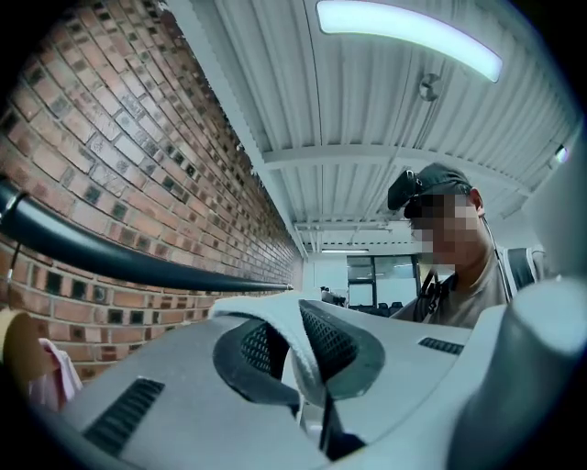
> Need to know if the point at x=395, y=139 is further from the camera than the point at x=326, y=170.
no
> Need to know if the point at x=204, y=173 is further from the camera than the point at x=352, y=143.
no
> Need to know if the point at x=253, y=116 is further from the camera than the point at x=237, y=223.
yes
> Tell me the distance from the viewpoint to the point at x=222, y=124.
I'd estimate 65.4 centimeters.
